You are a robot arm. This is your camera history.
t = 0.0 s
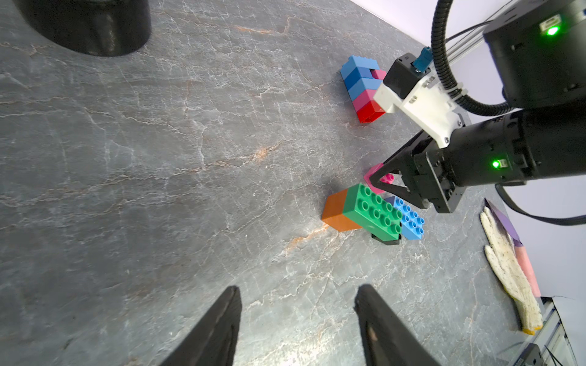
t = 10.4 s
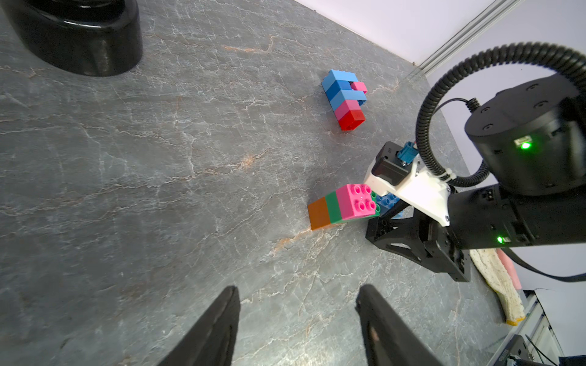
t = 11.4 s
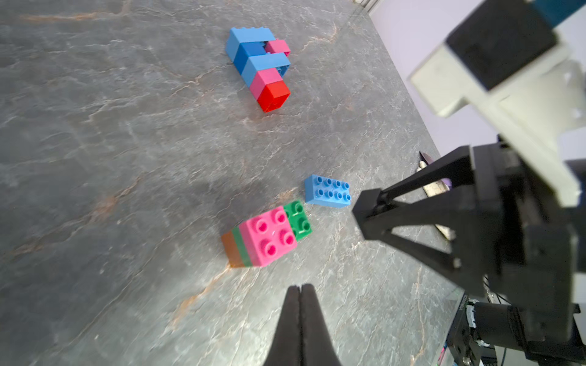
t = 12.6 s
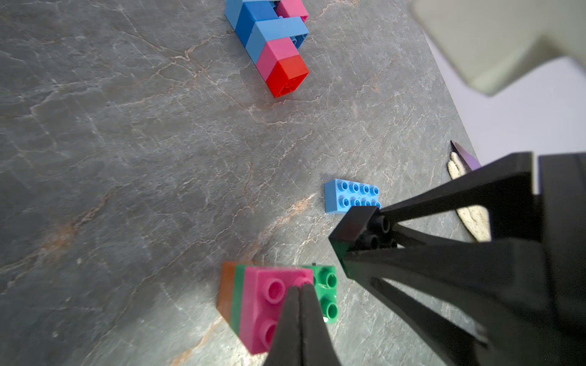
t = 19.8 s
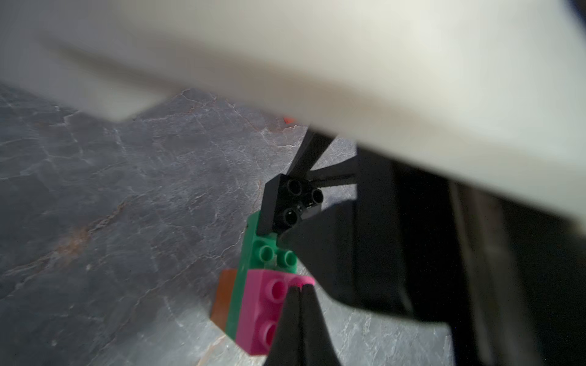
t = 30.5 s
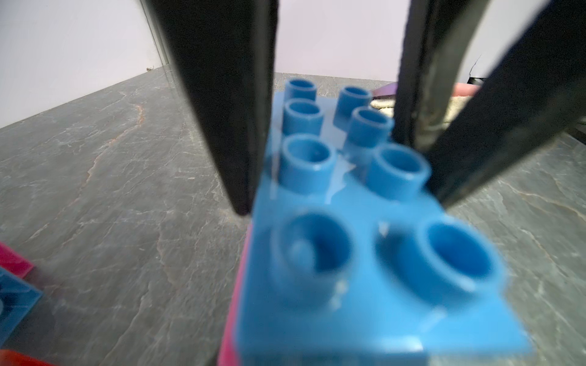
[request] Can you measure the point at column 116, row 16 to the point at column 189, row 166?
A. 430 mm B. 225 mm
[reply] A
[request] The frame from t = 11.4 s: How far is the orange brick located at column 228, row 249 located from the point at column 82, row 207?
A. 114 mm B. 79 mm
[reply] A
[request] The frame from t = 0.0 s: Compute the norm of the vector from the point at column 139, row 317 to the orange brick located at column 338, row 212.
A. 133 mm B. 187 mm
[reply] B
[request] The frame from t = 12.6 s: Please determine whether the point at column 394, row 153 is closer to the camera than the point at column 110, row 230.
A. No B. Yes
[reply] A
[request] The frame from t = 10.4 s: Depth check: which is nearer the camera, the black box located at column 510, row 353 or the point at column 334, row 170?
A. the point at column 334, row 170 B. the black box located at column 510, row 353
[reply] A
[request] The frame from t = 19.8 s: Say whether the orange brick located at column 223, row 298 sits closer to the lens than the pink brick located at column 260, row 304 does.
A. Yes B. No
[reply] B
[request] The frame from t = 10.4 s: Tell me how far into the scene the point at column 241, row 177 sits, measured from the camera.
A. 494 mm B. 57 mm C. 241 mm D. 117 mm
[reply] C
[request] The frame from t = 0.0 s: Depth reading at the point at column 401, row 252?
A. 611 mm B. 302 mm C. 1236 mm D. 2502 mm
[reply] B
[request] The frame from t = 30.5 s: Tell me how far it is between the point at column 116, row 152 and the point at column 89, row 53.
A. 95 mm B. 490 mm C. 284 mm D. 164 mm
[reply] C
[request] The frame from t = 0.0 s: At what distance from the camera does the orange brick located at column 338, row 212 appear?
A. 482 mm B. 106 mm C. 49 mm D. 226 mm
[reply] D
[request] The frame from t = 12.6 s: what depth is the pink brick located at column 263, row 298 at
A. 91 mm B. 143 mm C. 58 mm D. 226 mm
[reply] A
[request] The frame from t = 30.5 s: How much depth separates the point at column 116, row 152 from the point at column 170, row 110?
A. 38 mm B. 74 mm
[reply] B
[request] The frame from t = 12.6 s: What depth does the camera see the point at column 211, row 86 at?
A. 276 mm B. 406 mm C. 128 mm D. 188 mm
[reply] D
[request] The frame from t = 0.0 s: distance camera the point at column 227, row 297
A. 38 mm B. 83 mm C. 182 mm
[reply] B
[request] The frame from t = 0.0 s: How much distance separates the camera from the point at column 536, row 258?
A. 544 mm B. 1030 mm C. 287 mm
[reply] A
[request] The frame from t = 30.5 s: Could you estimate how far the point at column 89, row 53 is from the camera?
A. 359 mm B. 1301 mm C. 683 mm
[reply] A
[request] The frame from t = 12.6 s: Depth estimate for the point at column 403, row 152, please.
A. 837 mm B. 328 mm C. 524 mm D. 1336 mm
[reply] B
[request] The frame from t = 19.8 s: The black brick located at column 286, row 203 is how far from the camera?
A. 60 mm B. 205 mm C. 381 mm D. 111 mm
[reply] D
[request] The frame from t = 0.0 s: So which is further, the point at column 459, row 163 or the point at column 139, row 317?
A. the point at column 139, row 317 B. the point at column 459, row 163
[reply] B
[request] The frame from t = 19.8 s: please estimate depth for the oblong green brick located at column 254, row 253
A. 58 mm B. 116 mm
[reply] B
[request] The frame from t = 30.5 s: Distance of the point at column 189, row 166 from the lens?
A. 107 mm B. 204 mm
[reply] B
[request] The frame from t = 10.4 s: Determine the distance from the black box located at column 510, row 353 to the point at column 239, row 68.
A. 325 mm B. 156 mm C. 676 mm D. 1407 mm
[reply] C
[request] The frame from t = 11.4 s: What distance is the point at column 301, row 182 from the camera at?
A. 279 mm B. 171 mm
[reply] A
